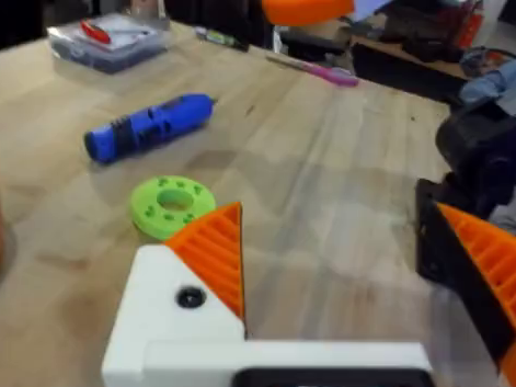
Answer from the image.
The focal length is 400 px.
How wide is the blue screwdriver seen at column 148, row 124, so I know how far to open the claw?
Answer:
Maybe 4.9 centimetres.
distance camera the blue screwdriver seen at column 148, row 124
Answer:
50.3 centimetres.
